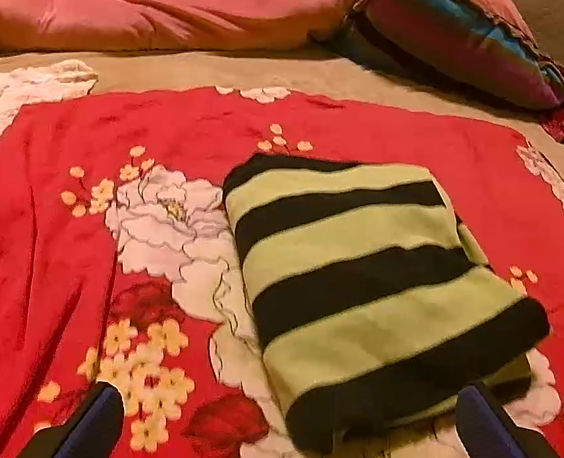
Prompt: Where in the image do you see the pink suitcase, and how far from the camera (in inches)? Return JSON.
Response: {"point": null, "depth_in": null}

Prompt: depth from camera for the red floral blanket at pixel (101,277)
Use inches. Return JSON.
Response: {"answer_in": 12.3}

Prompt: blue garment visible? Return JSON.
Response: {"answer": false}

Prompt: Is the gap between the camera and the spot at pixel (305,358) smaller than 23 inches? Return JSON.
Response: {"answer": true}

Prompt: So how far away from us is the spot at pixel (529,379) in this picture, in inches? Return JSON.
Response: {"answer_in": 10.6}

